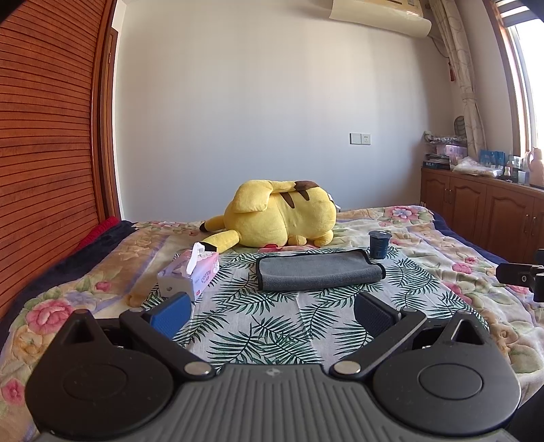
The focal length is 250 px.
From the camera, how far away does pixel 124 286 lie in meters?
0.54

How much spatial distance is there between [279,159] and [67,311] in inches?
64.19

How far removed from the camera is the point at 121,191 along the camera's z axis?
174.5 centimetres

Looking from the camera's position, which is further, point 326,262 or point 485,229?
point 485,229

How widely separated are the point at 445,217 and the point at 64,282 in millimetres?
2118

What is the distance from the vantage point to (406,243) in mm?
822

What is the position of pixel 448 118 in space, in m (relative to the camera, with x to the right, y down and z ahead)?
(1.544, -1.044, 1.676)

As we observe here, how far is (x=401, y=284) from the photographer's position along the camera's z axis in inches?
20.58

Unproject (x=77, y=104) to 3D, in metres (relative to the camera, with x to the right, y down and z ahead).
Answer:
(-0.698, -0.467, 0.597)

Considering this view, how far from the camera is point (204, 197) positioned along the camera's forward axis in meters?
1.82

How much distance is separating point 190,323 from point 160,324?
35.4 cm

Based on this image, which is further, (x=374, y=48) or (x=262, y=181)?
(x=374, y=48)

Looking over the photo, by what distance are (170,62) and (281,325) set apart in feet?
6.47

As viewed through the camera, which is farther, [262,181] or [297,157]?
[297,157]

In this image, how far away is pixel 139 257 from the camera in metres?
0.68

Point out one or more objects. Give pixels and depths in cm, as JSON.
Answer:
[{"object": "dark blue cup", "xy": [378, 244], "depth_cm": 65.7}, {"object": "bed", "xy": [458, 258], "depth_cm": 67.9}, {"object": "leaf-print cloth", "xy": [272, 326], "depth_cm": 41.2}, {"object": "pink tissue box", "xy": [190, 273], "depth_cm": 47.6}, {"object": "grey towel", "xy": [321, 270], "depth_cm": 59.1}, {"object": "yellow plush", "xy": [279, 217], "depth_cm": 82.4}]

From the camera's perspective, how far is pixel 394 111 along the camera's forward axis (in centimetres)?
167.1

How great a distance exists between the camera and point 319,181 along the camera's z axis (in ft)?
5.99
